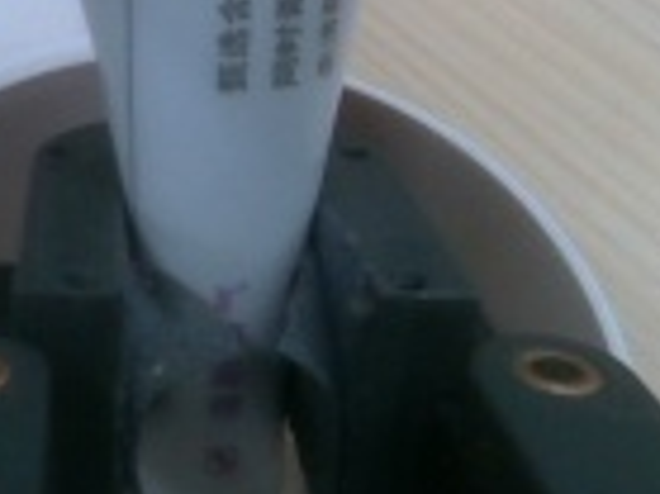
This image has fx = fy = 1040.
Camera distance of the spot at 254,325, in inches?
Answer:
About 3.2 in.
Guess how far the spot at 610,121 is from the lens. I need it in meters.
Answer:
That's 0.260 m.
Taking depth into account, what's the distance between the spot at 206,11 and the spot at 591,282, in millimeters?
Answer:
Approximately 58 mm.
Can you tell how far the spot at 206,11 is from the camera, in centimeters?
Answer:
6.2 cm.
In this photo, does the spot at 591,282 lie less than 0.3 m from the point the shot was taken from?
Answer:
Yes.
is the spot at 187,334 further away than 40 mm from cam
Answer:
Yes.
